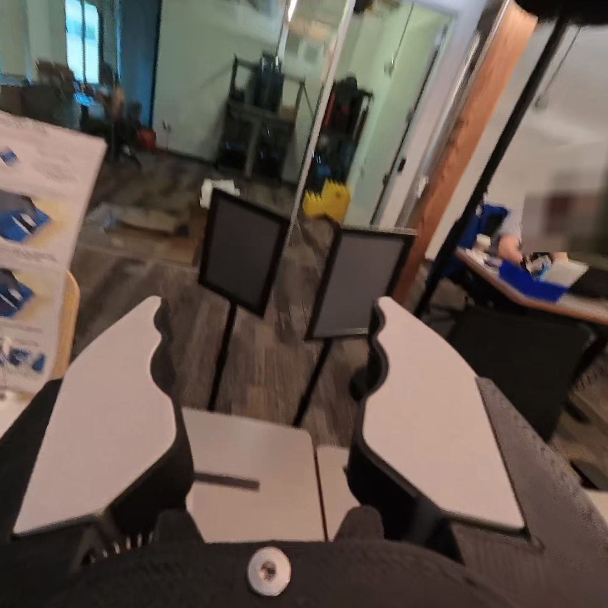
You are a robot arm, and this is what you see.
What depth does the camera see pixel [27, 505] at, in m?

0.06m

How far from the camera would you say pixel [325, 5] is, in m?

3.66m

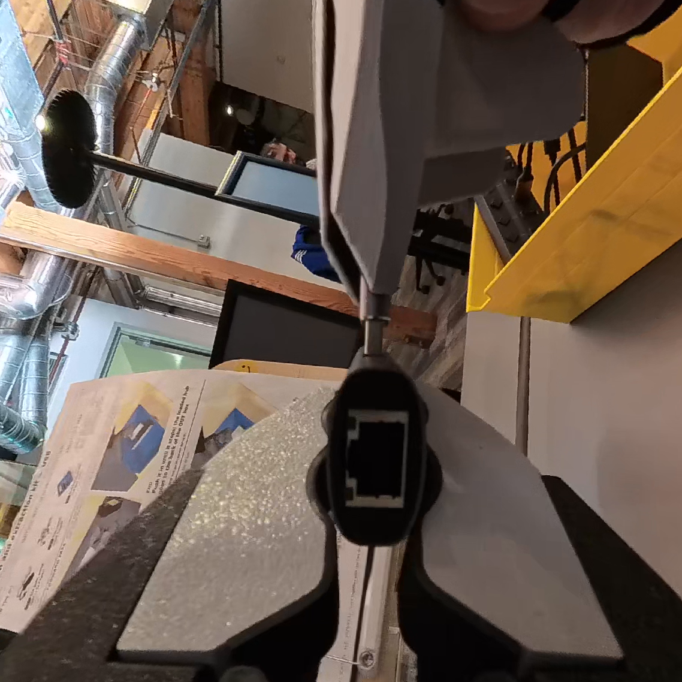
What depth does the camera see pixel [66, 562] at, in m?

0.47m

How far from the camera would you say pixel [631, 78] is, in m?

0.41m

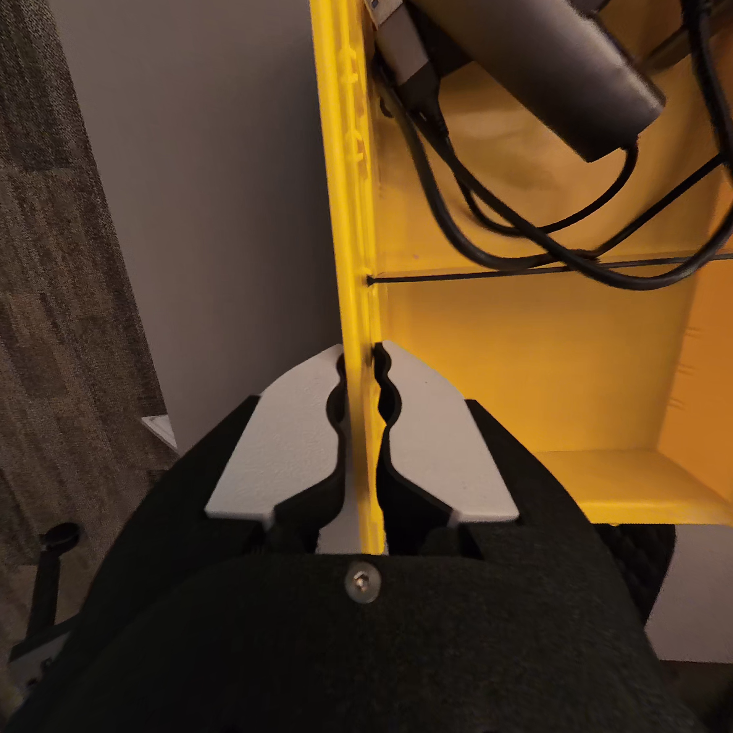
What depth does the camera see pixel [253, 444] at, in m?

0.08m

How far from the camera would you say pixel [685, 425] is, in m?

0.19m

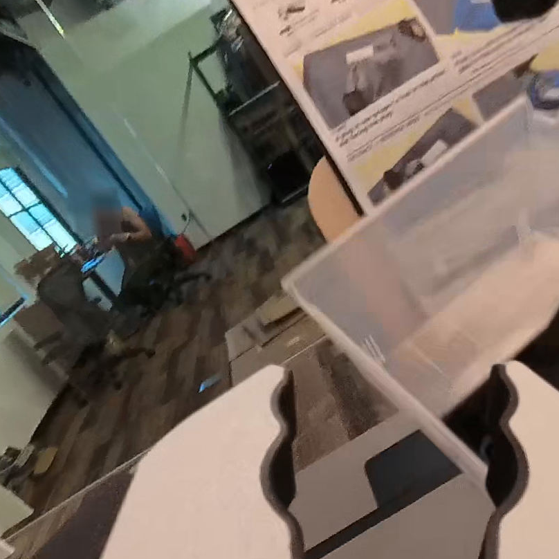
What depth does the camera see pixel [508, 495] at, in m?

0.08m

How far from the camera would you say pixel [394, 233] is, in m?

0.37m

